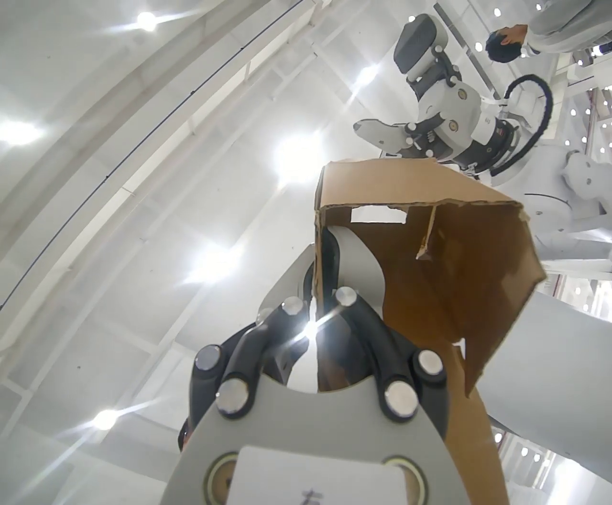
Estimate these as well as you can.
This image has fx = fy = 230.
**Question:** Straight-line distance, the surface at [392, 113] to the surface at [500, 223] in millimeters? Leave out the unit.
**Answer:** 5138

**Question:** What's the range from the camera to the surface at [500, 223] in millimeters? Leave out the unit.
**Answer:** 113

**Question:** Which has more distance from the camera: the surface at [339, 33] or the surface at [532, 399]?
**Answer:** surface at [339, 33]

